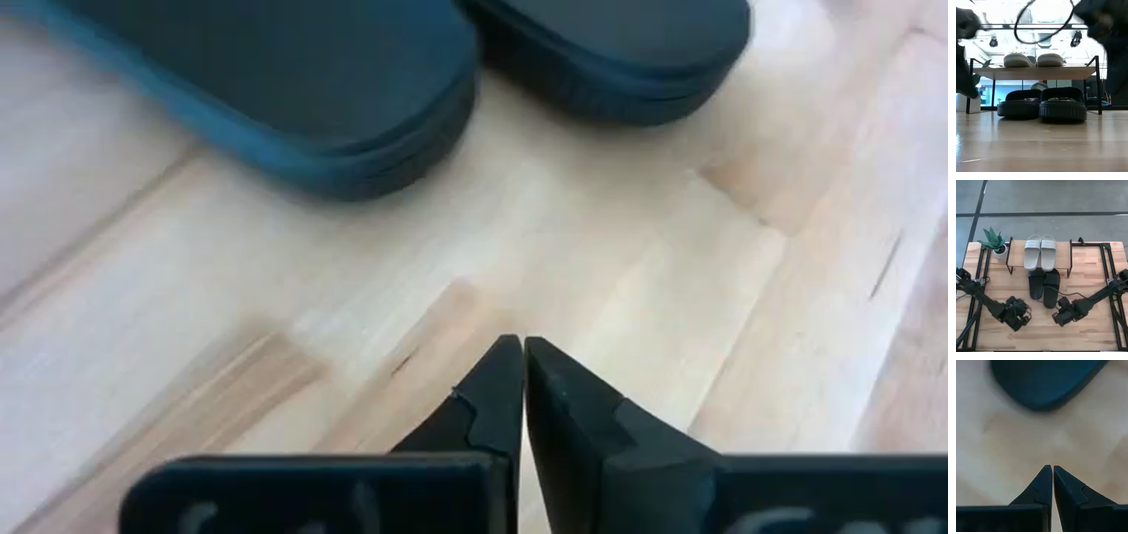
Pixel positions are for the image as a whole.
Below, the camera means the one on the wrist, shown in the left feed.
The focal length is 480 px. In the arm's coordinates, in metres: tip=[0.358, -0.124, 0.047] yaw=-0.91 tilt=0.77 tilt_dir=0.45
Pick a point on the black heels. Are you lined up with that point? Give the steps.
Black heels: at (340, 89)
Spot straight below the gripper: (486, 386)
Gap right in the picture ~ -0.050 m
Gap up in the picture ~ 0.081 m
Picture right, in the arm's axes = (cos(yaw), sin(yaw)) = (cos(-0.91), sin(-0.91)) = (0.614, -0.790)
Picture up, in the arm's axes = (-sin(yaw), cos(yaw)) = (0.790, 0.614)
Move = gap right * picture right + gap up * picture up = -0.050 * (0.614, -0.790) + 0.081 * (0.790, 0.614) = (0.033, 0.089) m
Target = tip + move = (0.358, -0.124) + (0.033, 0.089) = (0.391, -0.035) m
Length of the move = sqrt(0.033**2 + 0.089**2) = 0.095 m
Lined up (within 0.02 m)? 0.095 >= 0.02, so no
